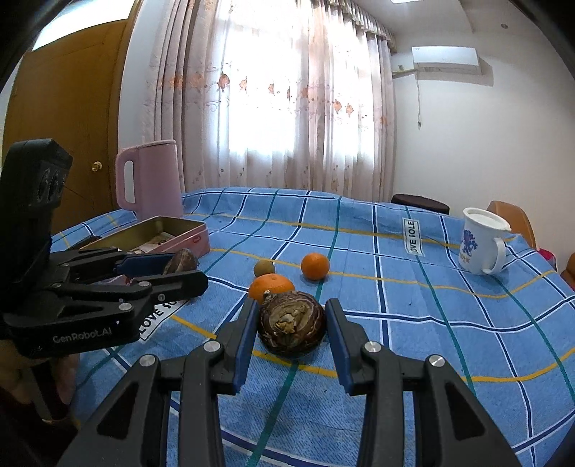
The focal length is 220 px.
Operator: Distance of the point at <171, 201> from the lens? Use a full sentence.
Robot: By my estimate, the point at <171, 201> is 20.2 inches from the camera.
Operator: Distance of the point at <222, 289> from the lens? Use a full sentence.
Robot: By my estimate, the point at <222, 289> is 10.0 inches from the camera.
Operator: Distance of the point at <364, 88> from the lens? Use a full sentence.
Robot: By my estimate, the point at <364, 88> is 64.7 inches from the camera.
